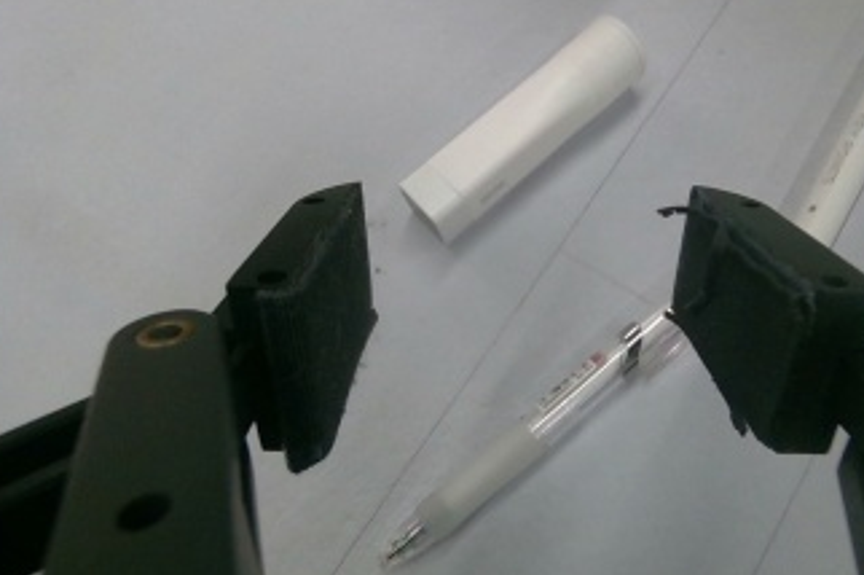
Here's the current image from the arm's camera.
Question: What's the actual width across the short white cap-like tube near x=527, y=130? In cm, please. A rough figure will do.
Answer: Somewhere near 2 centimetres.

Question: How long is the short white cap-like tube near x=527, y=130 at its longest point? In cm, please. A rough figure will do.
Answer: Maybe 9 centimetres.

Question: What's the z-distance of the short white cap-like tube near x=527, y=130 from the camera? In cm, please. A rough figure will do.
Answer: It's roughly 18 centimetres from the lens.

